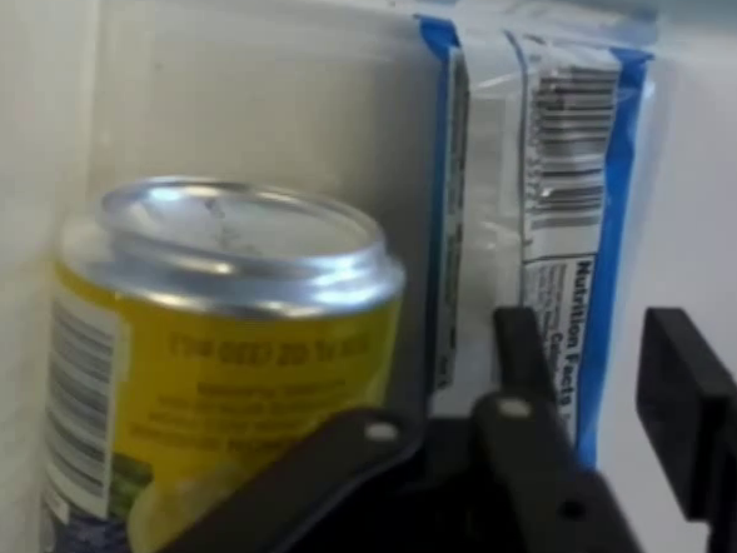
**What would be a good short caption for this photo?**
Black gripper near a can and a package

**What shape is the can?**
A cylinder

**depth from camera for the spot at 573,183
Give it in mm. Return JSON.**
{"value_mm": 186}

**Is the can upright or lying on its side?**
The can is standing upright.

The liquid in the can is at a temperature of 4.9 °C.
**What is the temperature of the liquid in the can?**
The liquid in the can is at 4.9 °C.

